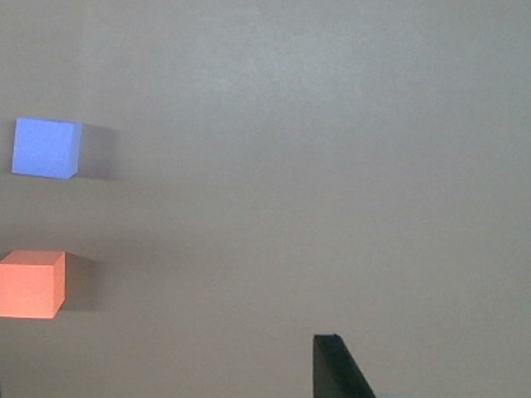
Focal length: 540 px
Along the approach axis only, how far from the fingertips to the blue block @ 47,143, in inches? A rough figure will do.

16 in

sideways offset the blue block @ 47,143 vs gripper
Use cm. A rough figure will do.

14 cm left

